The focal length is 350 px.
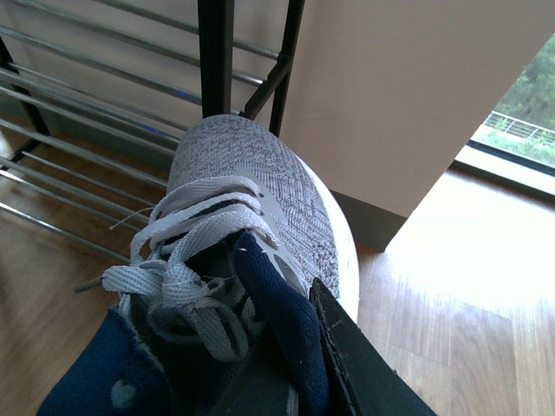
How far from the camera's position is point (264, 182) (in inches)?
6.02

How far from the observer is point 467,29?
0.368 metres

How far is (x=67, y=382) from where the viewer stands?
80mm

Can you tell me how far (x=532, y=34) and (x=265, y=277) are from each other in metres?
0.437

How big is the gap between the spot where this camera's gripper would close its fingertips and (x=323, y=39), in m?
0.400

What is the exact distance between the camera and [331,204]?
163 millimetres

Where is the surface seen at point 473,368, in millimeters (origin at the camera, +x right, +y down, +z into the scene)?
(346, 277, 605)

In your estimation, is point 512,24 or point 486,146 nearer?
point 512,24

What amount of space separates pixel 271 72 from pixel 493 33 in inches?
9.59

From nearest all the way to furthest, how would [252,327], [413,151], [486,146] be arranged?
[252,327]
[413,151]
[486,146]

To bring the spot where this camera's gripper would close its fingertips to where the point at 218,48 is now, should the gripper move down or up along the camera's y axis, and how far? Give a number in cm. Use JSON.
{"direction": "up", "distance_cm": 15.6}

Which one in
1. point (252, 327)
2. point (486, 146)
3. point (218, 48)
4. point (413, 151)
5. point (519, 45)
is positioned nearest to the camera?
point (252, 327)

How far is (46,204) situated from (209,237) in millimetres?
764

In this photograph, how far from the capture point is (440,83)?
1.378 ft

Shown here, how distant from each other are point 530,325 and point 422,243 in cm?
25.0

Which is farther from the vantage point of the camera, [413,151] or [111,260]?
[111,260]

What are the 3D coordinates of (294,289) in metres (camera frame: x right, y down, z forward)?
(0.004, 0.017, 0.074)

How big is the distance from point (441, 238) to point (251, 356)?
0.806 m

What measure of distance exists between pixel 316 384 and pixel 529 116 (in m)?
1.091

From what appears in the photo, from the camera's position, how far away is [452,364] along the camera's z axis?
606 mm

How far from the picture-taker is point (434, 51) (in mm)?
395

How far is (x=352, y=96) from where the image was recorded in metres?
0.470

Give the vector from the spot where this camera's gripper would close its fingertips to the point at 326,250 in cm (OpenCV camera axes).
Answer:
(1.1, -0.7, 3.6)

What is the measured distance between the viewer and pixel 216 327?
3.43 inches

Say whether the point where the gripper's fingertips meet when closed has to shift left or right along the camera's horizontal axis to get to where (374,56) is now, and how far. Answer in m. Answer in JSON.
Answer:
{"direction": "right", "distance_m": 0.110}

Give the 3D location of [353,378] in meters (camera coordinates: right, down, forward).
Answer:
(0.014, 0.030, 0.062)

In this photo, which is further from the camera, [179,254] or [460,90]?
[460,90]
